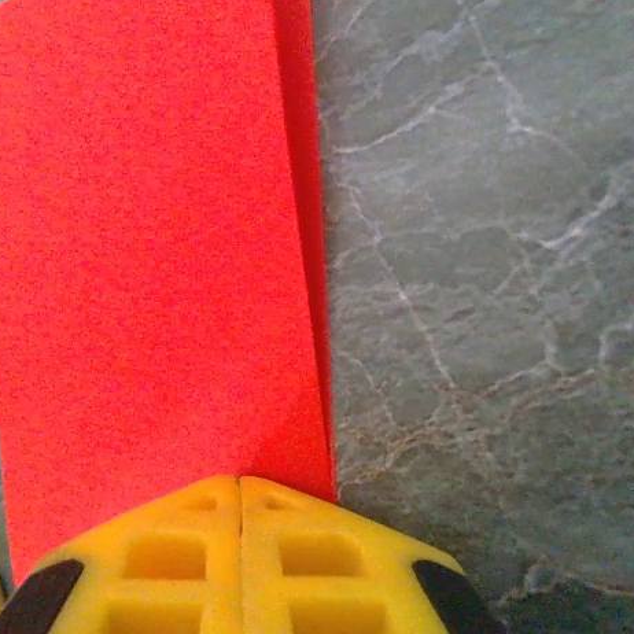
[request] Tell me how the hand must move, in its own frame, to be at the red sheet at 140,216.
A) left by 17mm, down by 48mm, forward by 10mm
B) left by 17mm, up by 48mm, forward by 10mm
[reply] B) left by 17mm, up by 48mm, forward by 10mm
